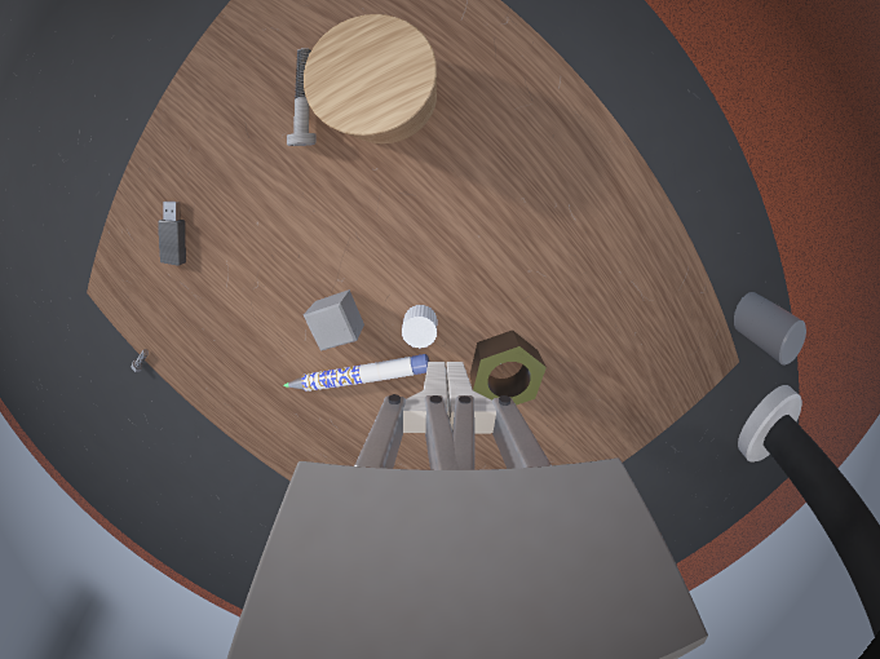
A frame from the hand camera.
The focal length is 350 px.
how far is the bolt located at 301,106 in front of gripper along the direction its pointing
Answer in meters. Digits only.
0.034

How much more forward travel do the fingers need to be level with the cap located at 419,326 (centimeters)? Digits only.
3.0

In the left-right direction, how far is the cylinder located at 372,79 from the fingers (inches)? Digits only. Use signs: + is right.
-1.2

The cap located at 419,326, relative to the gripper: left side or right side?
left

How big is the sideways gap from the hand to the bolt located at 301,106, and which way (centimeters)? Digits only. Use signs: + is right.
-7.1

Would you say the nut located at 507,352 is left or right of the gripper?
right

